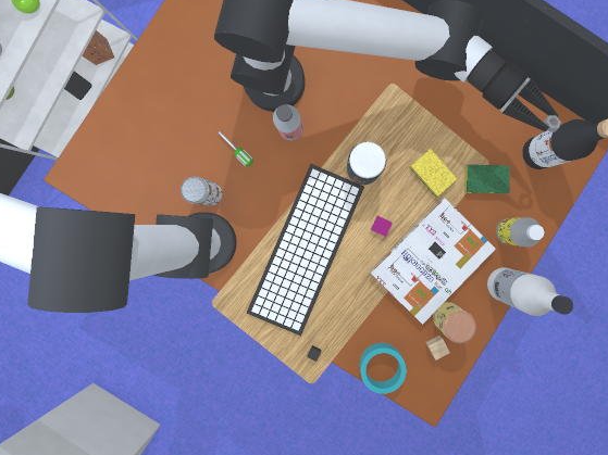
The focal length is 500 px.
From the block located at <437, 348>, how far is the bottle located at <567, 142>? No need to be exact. 0.50 m
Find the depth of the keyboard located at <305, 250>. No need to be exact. 1.12 m
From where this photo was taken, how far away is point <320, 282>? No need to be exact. 1.11 m
